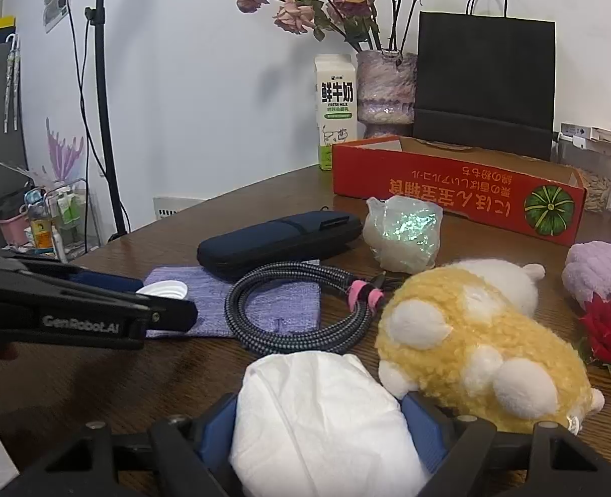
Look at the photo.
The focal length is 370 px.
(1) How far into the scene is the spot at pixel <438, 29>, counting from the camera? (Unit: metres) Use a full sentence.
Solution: The depth of the spot at pixel <438, 29> is 0.564 m.
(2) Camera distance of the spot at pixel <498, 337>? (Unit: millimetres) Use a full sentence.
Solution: From the viewpoint of this photo, the spot at pixel <498, 337> is 123 mm away.
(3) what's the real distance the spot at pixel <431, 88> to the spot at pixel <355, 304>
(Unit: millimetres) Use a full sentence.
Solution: The 3D distance between the spot at pixel <431, 88> and the spot at pixel <355, 304> comes to 545 mm.
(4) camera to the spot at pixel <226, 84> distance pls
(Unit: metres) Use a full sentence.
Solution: The camera is separated from the spot at pixel <226, 84> by 0.984 m.
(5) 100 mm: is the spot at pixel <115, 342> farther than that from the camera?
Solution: Yep.
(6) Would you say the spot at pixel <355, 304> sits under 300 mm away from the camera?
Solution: Yep.
